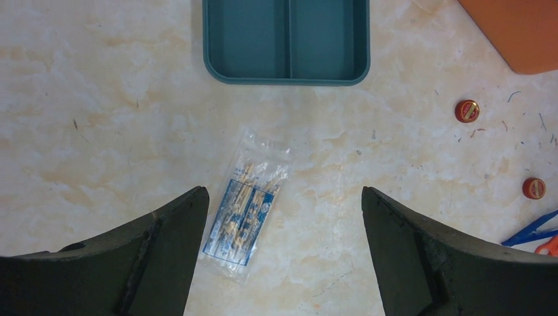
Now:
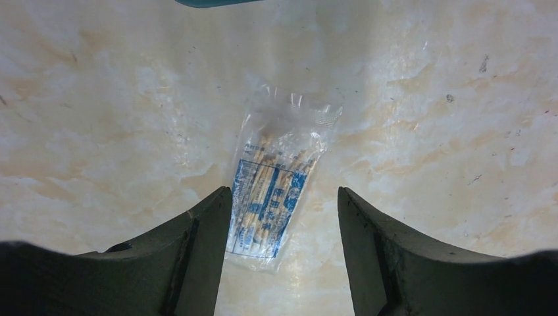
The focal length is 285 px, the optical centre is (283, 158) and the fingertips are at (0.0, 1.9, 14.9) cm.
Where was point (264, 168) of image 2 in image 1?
[246, 187]
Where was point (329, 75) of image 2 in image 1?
[289, 132]
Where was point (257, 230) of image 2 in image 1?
[236, 237]
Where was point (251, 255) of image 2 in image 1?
[228, 260]
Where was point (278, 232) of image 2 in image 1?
[250, 242]
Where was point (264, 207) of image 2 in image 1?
[242, 218]
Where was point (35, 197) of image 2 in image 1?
[60, 202]
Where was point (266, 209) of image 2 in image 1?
[244, 219]
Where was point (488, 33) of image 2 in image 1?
[372, 119]
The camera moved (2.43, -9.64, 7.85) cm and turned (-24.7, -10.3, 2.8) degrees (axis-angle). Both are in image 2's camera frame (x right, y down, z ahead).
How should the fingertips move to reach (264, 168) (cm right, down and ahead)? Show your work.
Same point in image 1: (246, 187)
Lens distortion: small
Corrected for the turn = (246, 187) rotated by (24.7, 10.3, -2.8) degrees = (296, 61)
Parallax in y = 61 − 168 = -107 px
Pixels from centre = 61 − 158 = -97 px
Depth = (focal length × move down − pixels from centre × move ahead) / parallax = (285 × (-9.64) − (-97) × 7.85) / (-107) = (-2747.4 − (-761.45)) / (-107) = -1985.95 / (-107) = 18.6 cm
Right of the camera = (x − centre x) × depth / focal length = (264 − 283) × 18.6 / 285 = -1.2 cm
Down from the camera = (y − centre y) × depth / focal length = (168 − 158) × 18.6 / 285 = 0.7 cm
Offset = (right, down, depth) − fingertips = (-1.2, 0.7, 18.6) − (0.0, 1.9, 14.9) = (-1.2, -1.2, 3.7) cm
If I closed now, would that point be between the fingertips? no
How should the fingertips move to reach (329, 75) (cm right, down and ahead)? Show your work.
Same point in image 1: (289, 132)
Lens distortion: small
Corrected for the turn = (289, 132) rotated by (24.7, 10.3, -2.8) degrees = (342, -10)
Parallax in y = -10 − 75 = -85 px
Pixels from centre = -10 − 158 = -168 px
Depth = (focal length × move down − pixels from centre × move ahead) / parallax = (285 × (-9.64) − (-168) × 7.85) / (-85) = (-2747.4 − (-1318.8)) / (-85) = -1428.6 / (-85) = 16.8 cm
Right of the camera = (x − centre x) × depth / focal length = (329 − 283) × 16.8 / 285 = 2.7 cm
Down from the camera = (y − centre y) × depth / focal length = (75 − 158) × 16.8 / 285 = -4.9 cm
Offset = (right, down, depth) − fingertips = (2.7, -4.9, 16.8) − (0.0, 1.9, 14.9) = (2.7, -6.8, 1.9) cm
If I closed now, would that point be between the fingertips? no
